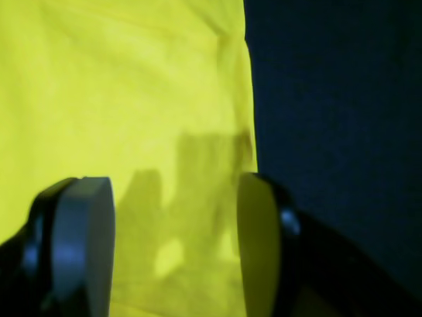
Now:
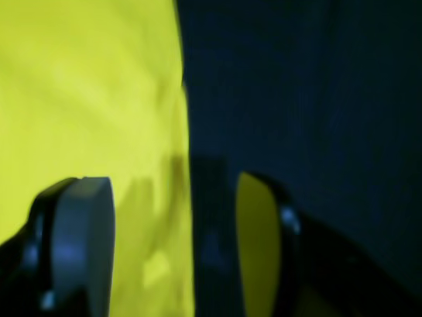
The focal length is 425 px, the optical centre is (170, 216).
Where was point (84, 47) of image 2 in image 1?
out of view
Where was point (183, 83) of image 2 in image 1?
[246, 35]
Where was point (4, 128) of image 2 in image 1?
[54, 86]
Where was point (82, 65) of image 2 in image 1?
[134, 18]
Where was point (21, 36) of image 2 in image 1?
out of view
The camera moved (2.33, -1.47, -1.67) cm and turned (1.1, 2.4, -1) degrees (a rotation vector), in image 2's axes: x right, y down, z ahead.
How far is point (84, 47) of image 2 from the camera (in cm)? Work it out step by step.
Same point in image 1: out of view, so can't triangulate
Depth by eye ≈ 24.2 cm
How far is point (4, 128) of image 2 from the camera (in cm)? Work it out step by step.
Same point in image 1: (54, 86)
Lens distortion: small
Corrected for the turn = (54, 86) rotated by (-1.1, -2.4, 1) degrees = (38, 91)
Disparity in y = 91 - 128 = -37 px
Pixels from centre = 91 - 216 = -125 px
Depth = (focal length × move down - pixels from centre × move ahead) / disparity = (425 × (-1.47) - (-125) × (-1.67)) / (-37) = (-624.75 - 208.75) / (-37) = -833.5 / (-37) = 22.5 cm
